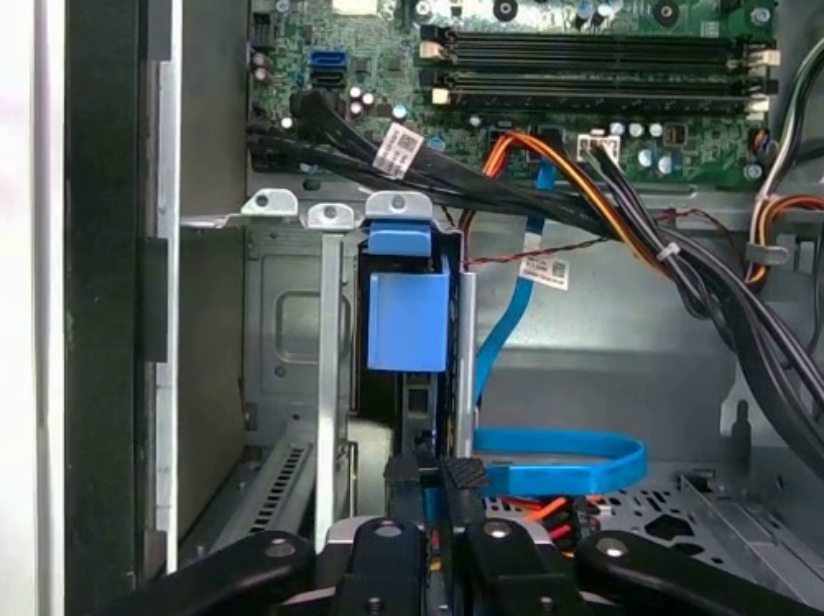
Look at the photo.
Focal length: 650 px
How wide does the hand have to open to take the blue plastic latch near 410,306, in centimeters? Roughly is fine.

2

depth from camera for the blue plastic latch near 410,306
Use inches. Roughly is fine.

7

